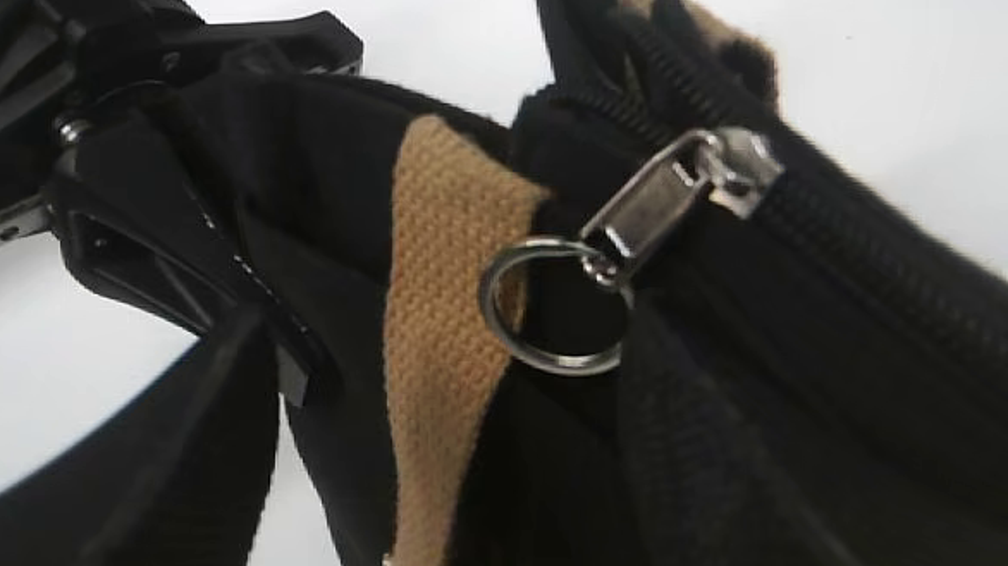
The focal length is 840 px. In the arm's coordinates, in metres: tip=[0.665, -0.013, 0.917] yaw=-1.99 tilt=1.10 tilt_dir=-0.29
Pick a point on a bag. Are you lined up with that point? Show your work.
Bag: at (700, 412)
Spot straight below the gripper: (468, 399)
Gap right in the image ≈ 0.032 m
Gap up in the image ≈ -0.018 m
Image right, in the arm's axes = (cos(yaw), sin(yaw)) = (cos(-1.99), sin(-1.99)) = (-0.407, -0.913)
Image up, in the arm's axes = (-sin(yaw), cos(yaw)) = (0.913, -0.407)
Move = gap right × image right + gap up × image up = 0.032 × (-0.407, -0.913) + (-0.018) × (0.913, -0.407) = (-0.029, -0.022) m
Target = tip + move = (0.665, -0.013) + (-0.029, -0.022) = (0.636, -0.035) m
Length of the move = √((-0.029)² + (-0.022)²) = 0.036 m
Lined up (within 0.02 m)? 0.036 ≥ 0.02, so no
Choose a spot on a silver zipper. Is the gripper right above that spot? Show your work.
Silver zipper: at (726, 167)
Spot straight below the gripper: (468, 399)
Gap right in the image ≈ 0.039 m
Gap up in the image ≈ 0.006 m
Image right, in the arm's axes = (cos(yaw), sin(yaw)) = (cos(-1.99), sin(-1.99)) = (-0.407, -0.913)
Image up, in the arm's axes = (-sin(yaw), cos(yaw)) = (0.913, -0.407)
Move = gap right × image right + gap up × image up = 0.039 × (-0.407, -0.913) + 0.006 × (0.913, -0.407) = (-0.010, -0.038) m
Target = tip + move = (0.665, -0.013) + (-0.010, -0.038) = (0.655, -0.051) m
Length of the move = √((-0.010)² + (-0.038)²) = 0.039 m
Lined up (within 0.02 m)? 0.039 ≥ 0.02, so no
